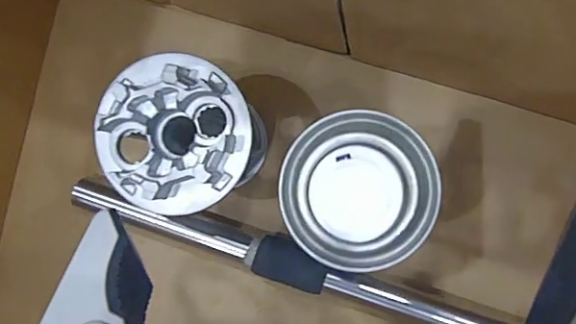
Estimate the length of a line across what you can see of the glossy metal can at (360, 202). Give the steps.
Actual size ~ 4.1 cm
Opposite edges: (360, 110), (360, 273)
Size in the image = 273 - 110 = 163 px
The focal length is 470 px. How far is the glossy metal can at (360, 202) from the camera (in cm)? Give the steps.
Distance = focal length * actual size / size in the image = 470 * 4.1 / 163 = 11.8 cm
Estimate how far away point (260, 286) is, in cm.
22.3
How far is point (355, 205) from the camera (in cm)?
11.2
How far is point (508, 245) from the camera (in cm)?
21.4
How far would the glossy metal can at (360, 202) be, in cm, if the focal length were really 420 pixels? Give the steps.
Distance = focal length * actual size / size in the image = 420 * 4.1 / 163 = 10.6 cm
